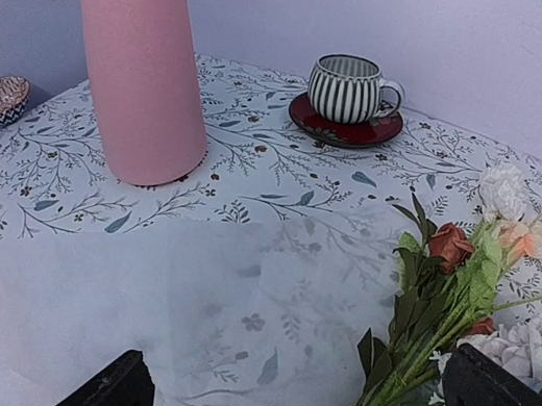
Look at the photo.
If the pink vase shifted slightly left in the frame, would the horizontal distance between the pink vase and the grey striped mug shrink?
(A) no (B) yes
A
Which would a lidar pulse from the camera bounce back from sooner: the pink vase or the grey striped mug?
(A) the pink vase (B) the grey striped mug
A
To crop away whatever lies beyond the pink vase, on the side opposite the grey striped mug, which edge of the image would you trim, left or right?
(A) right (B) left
B
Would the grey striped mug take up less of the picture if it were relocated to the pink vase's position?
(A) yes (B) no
B
